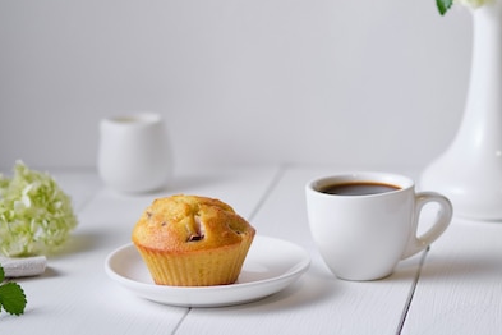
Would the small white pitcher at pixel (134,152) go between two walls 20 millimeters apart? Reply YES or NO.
NO.
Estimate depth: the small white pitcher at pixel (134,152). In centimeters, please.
Estimated at 125.0 centimeters.
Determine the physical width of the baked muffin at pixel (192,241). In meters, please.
Around 0.070 meters, I'd say.
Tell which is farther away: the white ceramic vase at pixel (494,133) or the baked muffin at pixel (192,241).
The white ceramic vase is deeper.
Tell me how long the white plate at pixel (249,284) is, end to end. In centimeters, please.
close to 11.7 centimeters
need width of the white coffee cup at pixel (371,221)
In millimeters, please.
Best guess: 87 millimeters.
